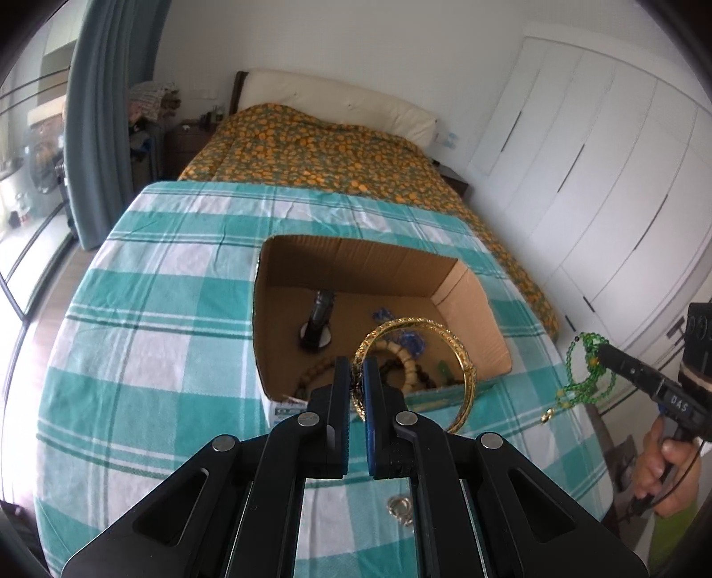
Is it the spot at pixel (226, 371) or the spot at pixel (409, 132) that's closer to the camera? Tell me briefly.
The spot at pixel (226, 371), it seems.
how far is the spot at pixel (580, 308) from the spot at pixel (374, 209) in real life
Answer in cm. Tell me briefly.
About 178.8 cm, straight-line.
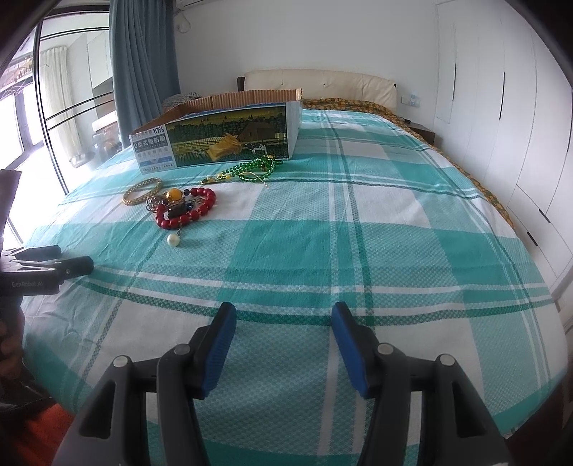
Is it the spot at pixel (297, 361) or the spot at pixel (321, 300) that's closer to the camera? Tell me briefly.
The spot at pixel (297, 361), it seems.
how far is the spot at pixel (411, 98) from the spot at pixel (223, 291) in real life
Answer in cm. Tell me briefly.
About 292.5 cm, straight-line.
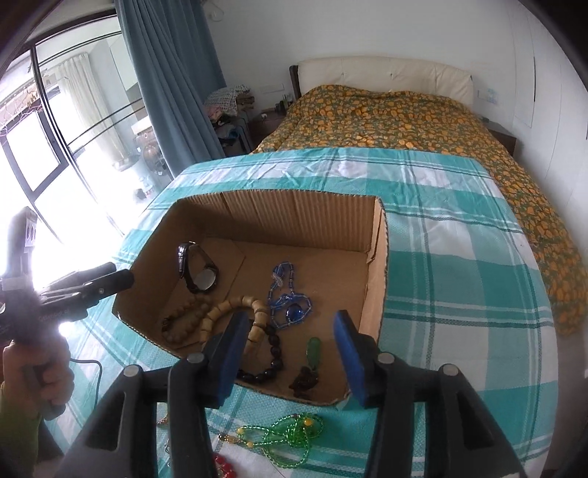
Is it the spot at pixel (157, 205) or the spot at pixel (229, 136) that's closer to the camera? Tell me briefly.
The spot at pixel (157, 205), it seems.
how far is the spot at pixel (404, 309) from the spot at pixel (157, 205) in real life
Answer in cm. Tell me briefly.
About 61.5 cm, straight-line.
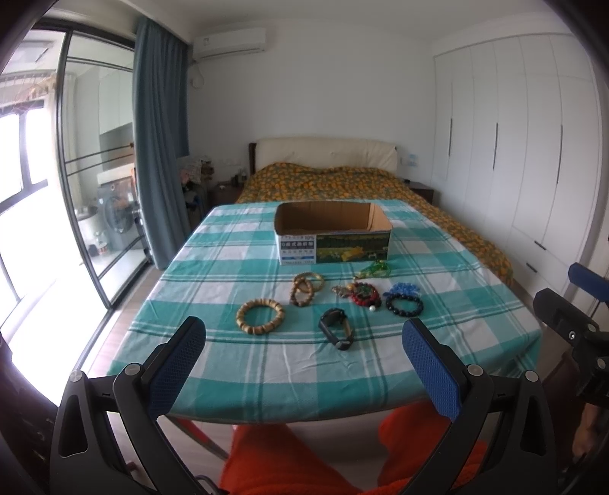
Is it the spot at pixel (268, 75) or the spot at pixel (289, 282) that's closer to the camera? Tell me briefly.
The spot at pixel (289, 282), it seems.
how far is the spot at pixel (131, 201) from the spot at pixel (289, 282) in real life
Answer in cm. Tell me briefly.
About 226.5 cm, straight-line.
